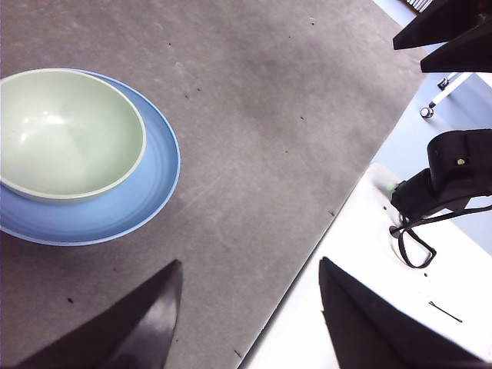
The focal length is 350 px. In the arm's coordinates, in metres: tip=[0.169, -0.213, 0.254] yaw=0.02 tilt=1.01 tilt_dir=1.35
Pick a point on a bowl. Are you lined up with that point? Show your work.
Bowl: pixel (65, 133)
Spot straight below the gripper: (156, 365)
Gap right in the image ≈ -0.119 m
Gap up in the image ≈ 0.183 m
Image right, in the arm's axes = (cos(yaw), sin(yaw)) = (cos(0.02), sin(0.02)) = (1.000, 0.020)
Image up, in the arm's axes = (-sin(yaw), cos(yaw)) = (-0.020, 1.000)
Move = gap right × image right + gap up × image up = -0.119 × (1.000, 0.020) + 0.183 × (-0.020, 1.000) = (-0.123, 0.181) m
Goal = tip + move = (0.169, -0.213) + (-0.123, 0.181) = (0.046, -0.032) m
Distance to move = √((-0.123)² + 0.181²) = 0.219 m
Lined up (within 0.02 m)? 0.219 ≥ 0.02, so no
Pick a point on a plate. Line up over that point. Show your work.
Plate: pixel (145, 199)
Spot straight below the gripper: (156, 365)
Gap right in the image ≈ -0.037 m
Gap up in the image ≈ 0.129 m
Image right, in the arm's axes = (cos(yaw), sin(yaw)) = (cos(0.02), sin(0.02)) = (1.000, 0.020)
Image up, in the arm's axes = (-sin(yaw), cos(yaw)) = (-0.020, 1.000)
Move = gap right × image right + gap up × image up = -0.037 × (1.000, 0.020) + 0.129 × (-0.020, 1.000) = (-0.040, 0.128) m
Goal = tip + move = (0.169, -0.213) + (-0.040, 0.128) = (0.129, -0.085) m
Distance to move = √((-0.040)² + 0.128²) = 0.134 m
Lined up before the move (within 0.02 m)? 0.134 ≥ 0.02, so no
